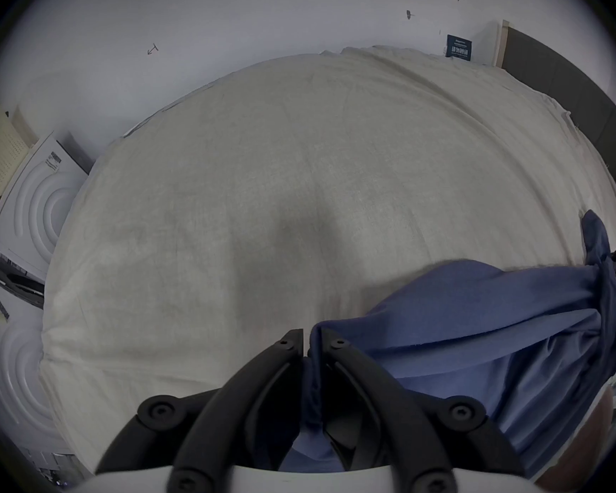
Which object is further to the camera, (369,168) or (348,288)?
(369,168)

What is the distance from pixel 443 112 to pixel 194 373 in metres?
0.446

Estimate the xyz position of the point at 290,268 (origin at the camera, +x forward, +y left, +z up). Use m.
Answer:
(0.155, 0.013, -0.017)

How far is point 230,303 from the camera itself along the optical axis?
0.149 metres

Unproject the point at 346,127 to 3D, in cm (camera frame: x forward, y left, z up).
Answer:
(22.3, -4.8, 14.9)

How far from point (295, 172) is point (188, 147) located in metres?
0.217

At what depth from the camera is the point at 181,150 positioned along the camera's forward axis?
0.274 metres

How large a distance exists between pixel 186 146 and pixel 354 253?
0.324 meters

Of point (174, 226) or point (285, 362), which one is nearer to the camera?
point (285, 362)

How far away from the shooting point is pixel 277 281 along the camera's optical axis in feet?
0.499

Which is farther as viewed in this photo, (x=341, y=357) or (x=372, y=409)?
(x=341, y=357)

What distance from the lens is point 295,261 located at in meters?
0.157

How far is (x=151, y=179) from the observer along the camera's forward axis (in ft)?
0.834

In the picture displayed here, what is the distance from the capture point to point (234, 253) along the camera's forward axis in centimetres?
16.8

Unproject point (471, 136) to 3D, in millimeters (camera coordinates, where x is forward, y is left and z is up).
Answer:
(193, -229, 152)

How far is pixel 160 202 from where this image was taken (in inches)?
8.69

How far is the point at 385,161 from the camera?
0.620 ft

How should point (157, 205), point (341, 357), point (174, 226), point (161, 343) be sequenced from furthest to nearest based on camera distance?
point (157, 205), point (174, 226), point (161, 343), point (341, 357)

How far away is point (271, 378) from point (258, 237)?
0.124 m

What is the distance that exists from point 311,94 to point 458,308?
0.369m

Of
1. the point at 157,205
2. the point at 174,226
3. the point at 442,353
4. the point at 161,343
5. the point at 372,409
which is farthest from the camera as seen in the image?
the point at 157,205

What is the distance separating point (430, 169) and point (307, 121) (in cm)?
17.2

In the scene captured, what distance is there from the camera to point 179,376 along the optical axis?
0.126 m
